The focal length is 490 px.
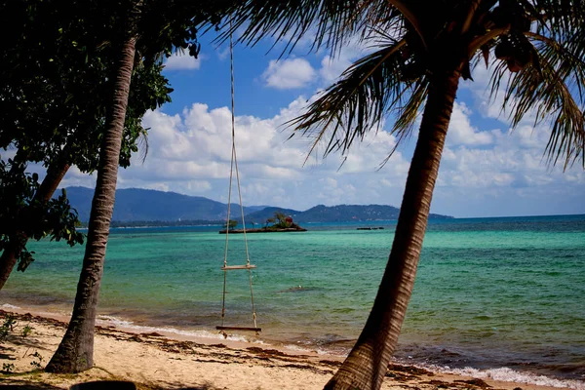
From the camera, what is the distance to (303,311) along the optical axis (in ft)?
41.1

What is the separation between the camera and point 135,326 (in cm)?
1070

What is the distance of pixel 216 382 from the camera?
17.9ft

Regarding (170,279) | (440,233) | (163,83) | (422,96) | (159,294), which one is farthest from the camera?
(440,233)

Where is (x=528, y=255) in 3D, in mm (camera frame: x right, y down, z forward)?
(13400, 3454, 28031)

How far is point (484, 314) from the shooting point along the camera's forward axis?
11938 millimetres

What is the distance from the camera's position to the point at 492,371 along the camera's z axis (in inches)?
281

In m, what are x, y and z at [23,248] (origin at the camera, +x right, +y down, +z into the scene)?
(-2.60, 0.51, 4.78)

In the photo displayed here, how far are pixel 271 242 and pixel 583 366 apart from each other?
160 feet

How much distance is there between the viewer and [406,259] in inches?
108

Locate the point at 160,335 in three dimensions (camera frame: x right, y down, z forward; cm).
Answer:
(-246, 263, 922)

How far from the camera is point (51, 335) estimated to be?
761 cm

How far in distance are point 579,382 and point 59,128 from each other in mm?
7102

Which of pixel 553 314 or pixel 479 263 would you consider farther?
pixel 479 263

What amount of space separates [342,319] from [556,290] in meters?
8.33

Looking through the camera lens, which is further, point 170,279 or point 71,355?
point 170,279

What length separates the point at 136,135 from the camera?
6055mm

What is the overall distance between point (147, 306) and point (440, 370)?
29.6 feet

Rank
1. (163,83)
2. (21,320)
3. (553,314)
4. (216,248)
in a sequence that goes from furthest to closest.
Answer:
(216,248) → (553,314) → (21,320) → (163,83)

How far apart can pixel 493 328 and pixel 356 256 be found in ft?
72.1

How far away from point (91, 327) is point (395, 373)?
13.3 feet

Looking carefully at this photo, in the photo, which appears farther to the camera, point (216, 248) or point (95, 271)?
point (216, 248)

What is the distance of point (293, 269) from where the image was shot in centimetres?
2453
